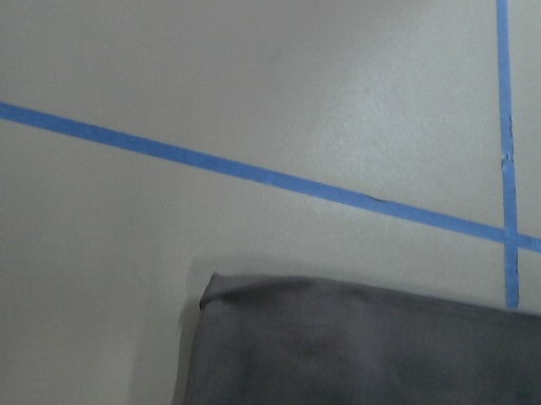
1. Is the spot at pixel column 331, row 258 less than 53 centimetres out from the lens? Write 1 for yes and 0 for no.
1
2. Measure how far the spot at pixel column 361, row 368 and the spot at pixel column 499, row 202 are from each other. In cm, please. Number only.
15.4
3. Which object has the greater depth, the spot at pixel column 405, row 176 or the spot at pixel column 361, row 368?
spot at pixel column 405, row 176
4. Give me the range from the camera to the spot at pixel column 315, row 94. In cm, please. Number only.
33.1
5. Please identify which of the spot at pixel column 499, row 202 and the spot at pixel column 55, row 82 is nearest the camera.
spot at pixel column 55, row 82
6. please estimate depth for the spot at pixel column 138, row 71
In cm, please. Number only.
30.5
